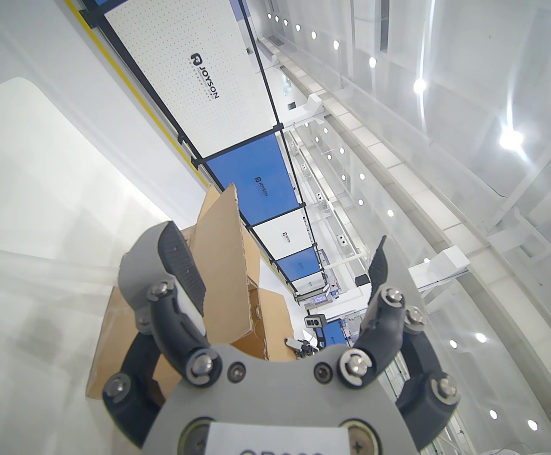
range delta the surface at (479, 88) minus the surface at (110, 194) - 9.4 feet
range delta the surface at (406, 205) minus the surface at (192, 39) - 12.8 feet
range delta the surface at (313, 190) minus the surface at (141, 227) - 22.5 feet
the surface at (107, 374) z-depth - 0.8 feet
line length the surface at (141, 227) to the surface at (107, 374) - 1.0 feet
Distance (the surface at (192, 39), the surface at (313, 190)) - 19.6 feet
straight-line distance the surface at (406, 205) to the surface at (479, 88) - 9.7 feet
